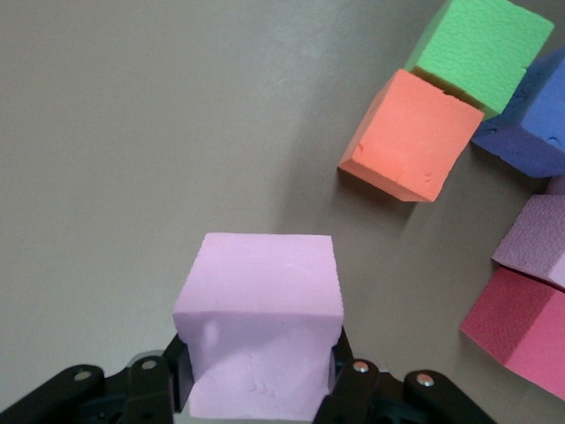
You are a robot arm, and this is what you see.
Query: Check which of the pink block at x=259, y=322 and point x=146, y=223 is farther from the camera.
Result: Point x=146, y=223 sits farther back.
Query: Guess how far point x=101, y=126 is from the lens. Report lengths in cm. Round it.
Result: Roughly 27 centimetres.
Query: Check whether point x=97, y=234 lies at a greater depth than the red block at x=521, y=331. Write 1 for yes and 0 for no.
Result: 1
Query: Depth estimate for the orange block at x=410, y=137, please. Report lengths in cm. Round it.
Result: Roughly 21 centimetres.
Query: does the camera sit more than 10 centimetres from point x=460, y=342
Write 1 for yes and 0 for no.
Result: 1
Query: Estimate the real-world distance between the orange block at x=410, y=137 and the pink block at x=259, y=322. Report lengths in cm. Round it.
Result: That's roughly 15 centimetres.
